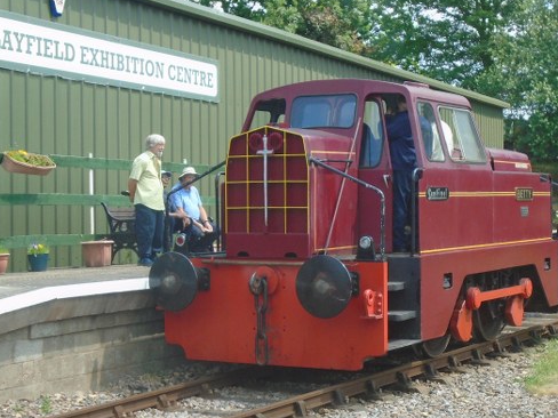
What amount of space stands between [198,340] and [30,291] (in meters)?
1.66

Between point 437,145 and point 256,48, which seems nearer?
point 437,145

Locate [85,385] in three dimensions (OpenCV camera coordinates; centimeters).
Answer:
(-181, 165, 901)

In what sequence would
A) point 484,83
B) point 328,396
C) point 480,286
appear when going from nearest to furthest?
point 328,396 < point 480,286 < point 484,83

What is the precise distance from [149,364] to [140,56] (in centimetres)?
542

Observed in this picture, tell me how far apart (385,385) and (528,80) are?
25809 millimetres

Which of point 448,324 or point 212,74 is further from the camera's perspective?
point 212,74

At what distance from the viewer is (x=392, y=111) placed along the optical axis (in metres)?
9.34

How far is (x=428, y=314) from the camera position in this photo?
877cm

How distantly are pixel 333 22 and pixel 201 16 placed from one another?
2631 cm

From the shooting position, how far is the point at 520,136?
113 feet

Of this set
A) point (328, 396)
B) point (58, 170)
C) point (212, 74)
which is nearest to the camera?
point (328, 396)

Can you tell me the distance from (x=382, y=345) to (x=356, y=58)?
11.4 meters

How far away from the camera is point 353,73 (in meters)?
19.1

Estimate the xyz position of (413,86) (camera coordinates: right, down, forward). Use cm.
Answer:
(132, -121, 939)

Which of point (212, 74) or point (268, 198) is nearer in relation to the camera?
point (268, 198)

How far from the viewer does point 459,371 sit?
9806 mm

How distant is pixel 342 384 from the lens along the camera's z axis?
864 cm

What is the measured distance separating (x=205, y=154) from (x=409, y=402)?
7515 millimetres

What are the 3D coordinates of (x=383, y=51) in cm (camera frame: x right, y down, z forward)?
(452, -678, 4128)

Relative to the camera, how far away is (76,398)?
8.69m

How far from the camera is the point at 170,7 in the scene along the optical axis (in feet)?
46.5

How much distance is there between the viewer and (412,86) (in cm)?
938
